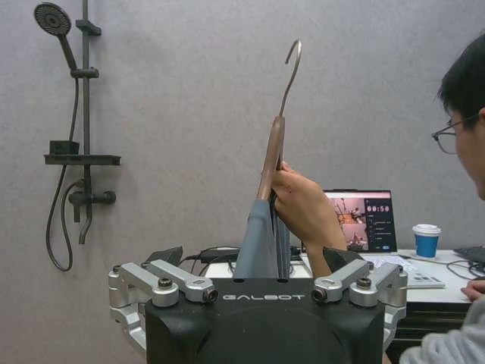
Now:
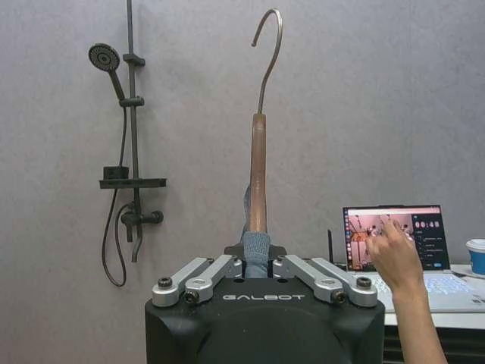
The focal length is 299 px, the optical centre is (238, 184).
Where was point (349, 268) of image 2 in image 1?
[303, 251]
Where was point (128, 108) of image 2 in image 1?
[80, 79]
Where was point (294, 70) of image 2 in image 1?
[257, 51]
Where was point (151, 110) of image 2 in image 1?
[107, 83]
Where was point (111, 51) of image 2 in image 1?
[61, 13]
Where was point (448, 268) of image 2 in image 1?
[395, 250]
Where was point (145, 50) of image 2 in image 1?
[102, 18]
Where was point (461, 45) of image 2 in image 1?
[415, 40]
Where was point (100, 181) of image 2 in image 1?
[45, 156]
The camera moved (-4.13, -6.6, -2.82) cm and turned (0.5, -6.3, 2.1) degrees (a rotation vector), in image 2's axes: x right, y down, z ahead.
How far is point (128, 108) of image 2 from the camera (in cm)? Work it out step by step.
In image 1: (80, 79)
Lens distortion: small
With the camera's turn undone = (80, 79) rotated by (-0.5, 6.3, -2.1) degrees = (117, 92)
Disparity in y = 92 - 108 = -16 px
Pixels from centre = 92 - 184 = -92 px
Depth = (focal length × move down - pixels from centre × move ahead) / disparity = (299 × (-6.6) - (-92) × (-2.82)) / (-16) = (-1973.4 - 259.44) / (-16) = -2232.84 / (-16) = 139.6 cm
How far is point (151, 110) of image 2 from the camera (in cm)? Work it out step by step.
In image 1: (107, 83)
Lens distortion: small
With the camera's turn undone = (107, 83) rotated by (-0.5, 6.3, -2.1) degrees = (141, 94)
Disparity in y = 94 - 110 = -16 px
Pixels from centre = 94 - 184 = -90 px
Depth = (focal length × move down - pixels from centre × move ahead) / disparity = (299 × (-6.6) - (-90) × (-2.82)) / (-16) = (-1973.4 - 253.8) / (-16) = -2227.2 / (-16) = 139.2 cm
